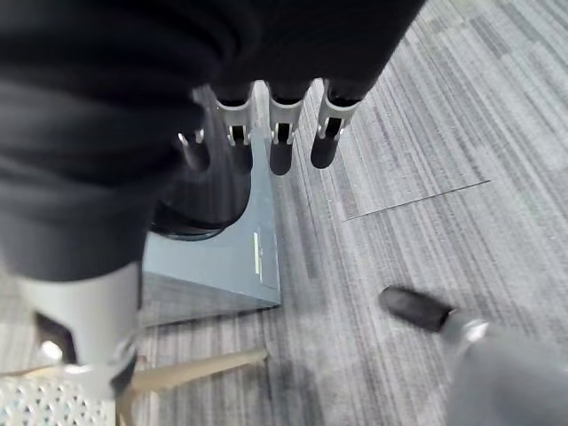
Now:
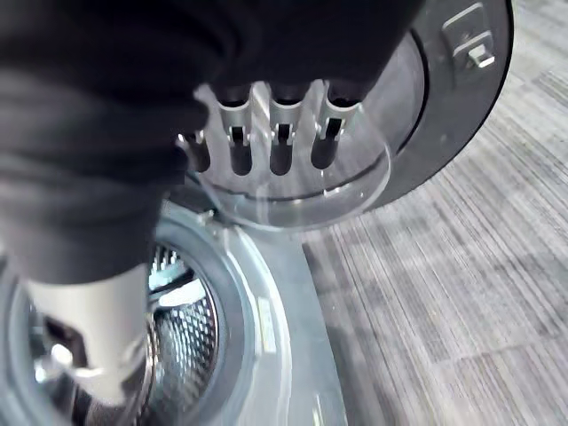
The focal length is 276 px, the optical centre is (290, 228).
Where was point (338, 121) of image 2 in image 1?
on the gripper
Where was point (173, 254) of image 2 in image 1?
hidden
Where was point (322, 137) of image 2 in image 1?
on the gripper
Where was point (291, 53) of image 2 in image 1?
on the gripper
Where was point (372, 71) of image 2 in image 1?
on the gripper
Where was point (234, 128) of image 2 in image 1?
on the gripper
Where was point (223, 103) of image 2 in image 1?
on the gripper
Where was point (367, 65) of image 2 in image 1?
on the gripper
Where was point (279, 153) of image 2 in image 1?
on the gripper
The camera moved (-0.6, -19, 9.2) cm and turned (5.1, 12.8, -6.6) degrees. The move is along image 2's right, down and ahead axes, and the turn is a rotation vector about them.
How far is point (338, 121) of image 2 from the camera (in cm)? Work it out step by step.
In image 1: it moves with the camera, so can't triangulate
Depth by eye: about 14.1 cm
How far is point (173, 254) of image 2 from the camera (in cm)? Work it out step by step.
In image 1: hidden, so can't triangulate
Depth by eye: about 57.6 cm
